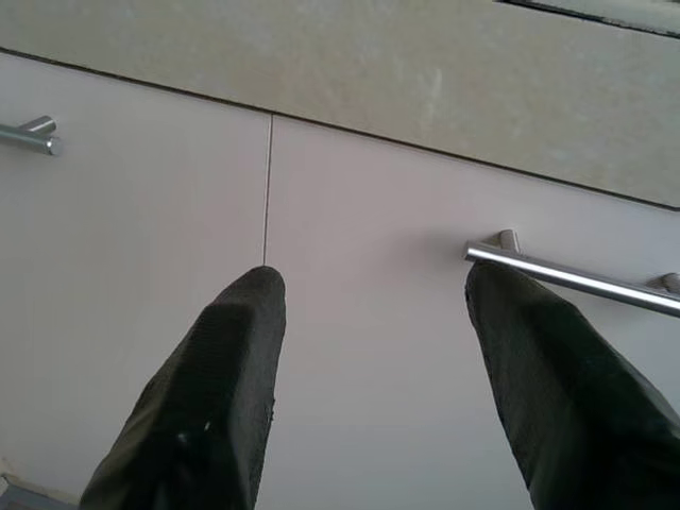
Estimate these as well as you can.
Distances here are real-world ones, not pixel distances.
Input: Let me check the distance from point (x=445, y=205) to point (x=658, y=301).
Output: Approx. 113 millimetres
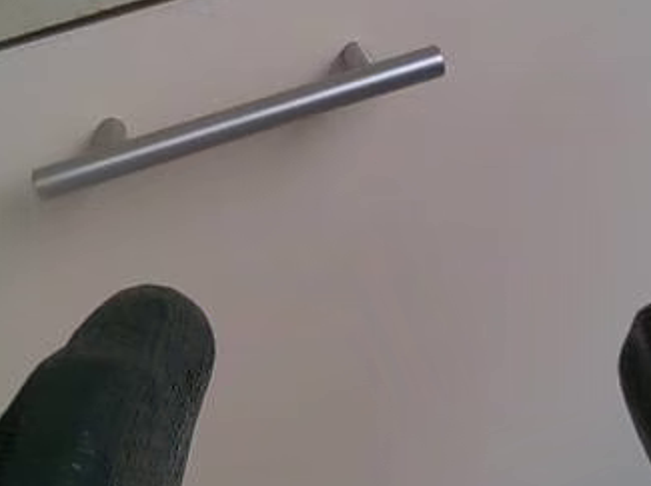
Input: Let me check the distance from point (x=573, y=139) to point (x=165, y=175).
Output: Approx. 173 millimetres
